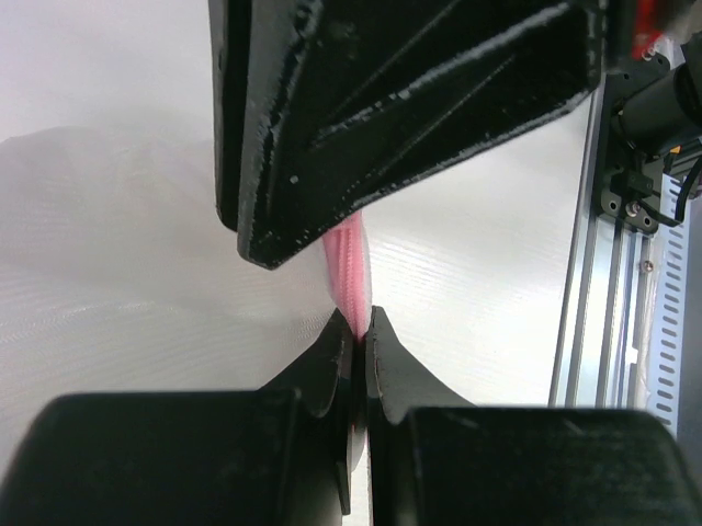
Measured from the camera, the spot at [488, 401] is 1.3 inches away.
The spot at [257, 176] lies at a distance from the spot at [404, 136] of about 1.2 inches.
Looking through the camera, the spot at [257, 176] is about 3.2 inches away.
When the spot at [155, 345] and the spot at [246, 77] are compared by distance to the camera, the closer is the spot at [246, 77].
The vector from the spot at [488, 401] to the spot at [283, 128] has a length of 2.2 inches.
